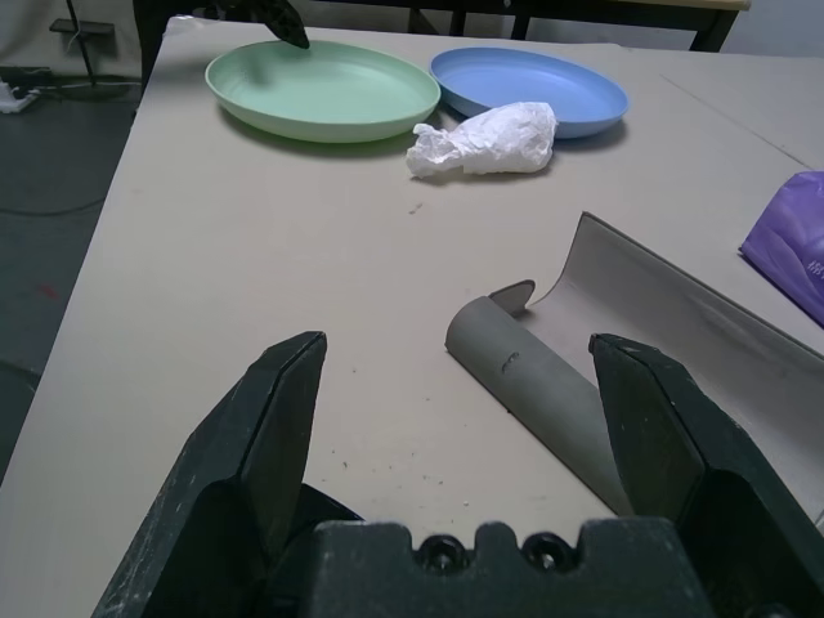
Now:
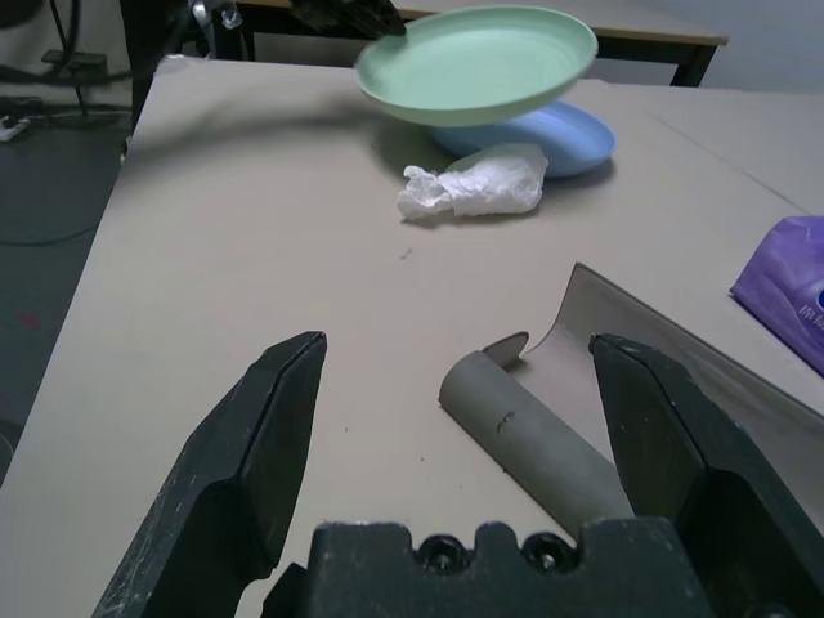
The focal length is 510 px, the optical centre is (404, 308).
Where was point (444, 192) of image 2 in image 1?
[454, 149]
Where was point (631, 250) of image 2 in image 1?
[640, 209]
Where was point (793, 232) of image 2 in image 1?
[805, 187]
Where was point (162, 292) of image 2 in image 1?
[175, 242]
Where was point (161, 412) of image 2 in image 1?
[175, 352]
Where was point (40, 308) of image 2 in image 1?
[54, 278]
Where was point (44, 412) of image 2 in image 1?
[63, 350]
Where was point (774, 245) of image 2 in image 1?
[785, 201]
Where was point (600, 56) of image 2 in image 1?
[619, 20]
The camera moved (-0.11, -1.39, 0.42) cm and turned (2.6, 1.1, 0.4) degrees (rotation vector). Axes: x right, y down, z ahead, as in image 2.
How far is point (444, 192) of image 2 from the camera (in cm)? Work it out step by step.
Match in image 1: (454, 149)
Lens distortion: small
Corrected for the turn = (454, 149) rotated by (-2.6, -1.1, -0.4) degrees = (443, 174)
Parallax in y = 174 - 192 = -18 px
Pixels from centre = 174 - 308 = -134 px
Depth = (focal length × move down - pixels from centre × move ahead) / parallax = (510 × (-1.39) - (-134) × 0.42) / (-18) = (-708.9 - (-56.28)) / (-18) = -652.62 / (-18) = 36.3 cm
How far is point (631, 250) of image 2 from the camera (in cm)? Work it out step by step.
Match in image 1: (640, 209)
Lens distortion: small
Corrected for the turn = (640, 209) rotated by (-2.6, -1.1, -0.4) degrees = (626, 232)
Parallax in y = 232 - 250 = -18 px
Pixels from centre = 232 - 308 = -76 px
Depth = (focal length × move down - pixels from centre × move ahead) / parallax = (510 × (-1.39) - (-76) × 0.42) / (-18) = (-708.9 - (-31.92)) / (-18) = -676.98 / (-18) = 37.6 cm
